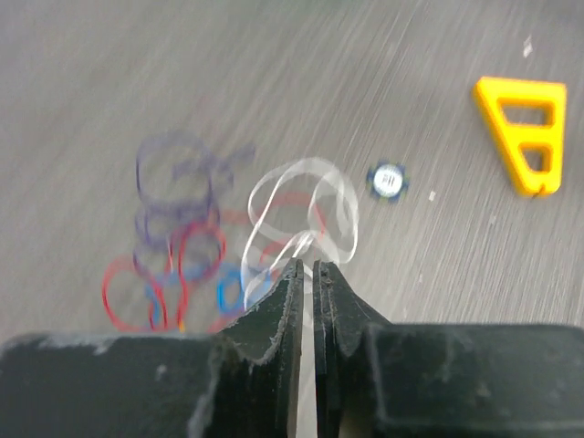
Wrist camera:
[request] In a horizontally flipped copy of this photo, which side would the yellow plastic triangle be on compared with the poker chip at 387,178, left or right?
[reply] Left
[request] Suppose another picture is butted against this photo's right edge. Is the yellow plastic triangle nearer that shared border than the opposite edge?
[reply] Yes
